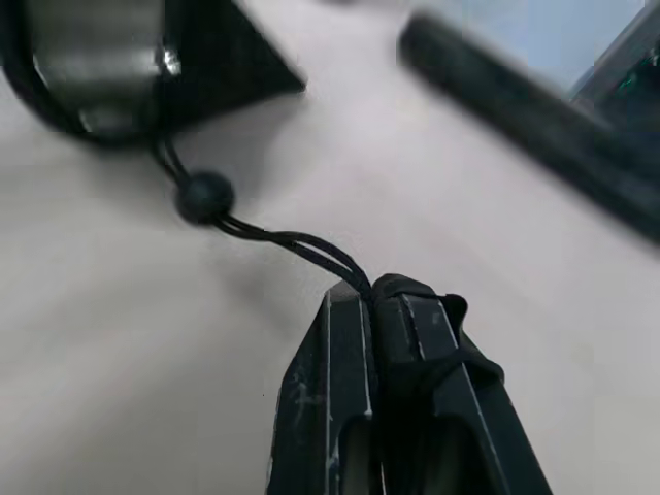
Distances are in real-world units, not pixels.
For the log: distance between the spot at pixel (438,308) and the spot at pixel (281,400)?
Answer: 3.2 cm.
How far does the spot at pixel (438,308) lie from the point of view of this shot?
Answer: 7.3 cm.
How far away from the viewer does the spot at pixel (281,400) sit?
Answer: 6.1 cm.
Say the depth of the spot at pixel (372,357).
Answer: 6.7 cm.
In this picture, how far from the camera is the spot at pixel (407,381)?
Answer: 6.1 cm.
what's the real distance the spot at pixel (410,367) to the spot at pixel (372,357)
Answer: 0.7 cm.
What's the distance from my viewpoint to the spot at pixel (435,314)?
Answer: 7.2 cm.
Tell me the distance between the camera and the spot at pixel (455,299).
Answer: 7.9 cm.
